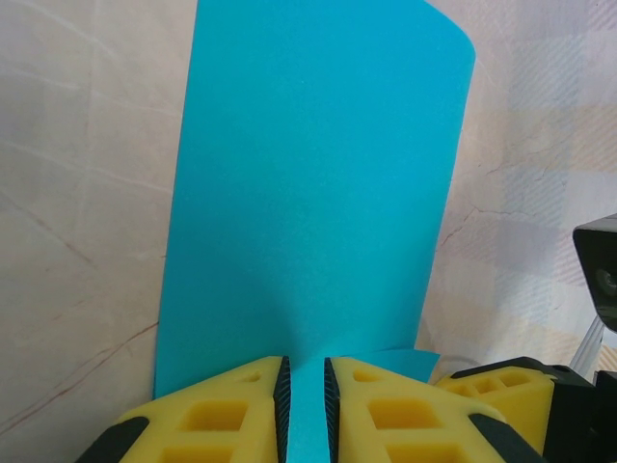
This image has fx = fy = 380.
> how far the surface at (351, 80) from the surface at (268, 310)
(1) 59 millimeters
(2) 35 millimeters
(1)
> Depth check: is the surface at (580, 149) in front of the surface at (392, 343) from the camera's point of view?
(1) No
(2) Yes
(1)
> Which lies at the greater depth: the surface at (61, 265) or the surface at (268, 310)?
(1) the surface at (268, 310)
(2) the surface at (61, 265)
(1)
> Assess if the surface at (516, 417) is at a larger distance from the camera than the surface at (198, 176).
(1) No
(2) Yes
(2)
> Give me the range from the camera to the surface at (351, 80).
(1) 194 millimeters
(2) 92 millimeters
(2)
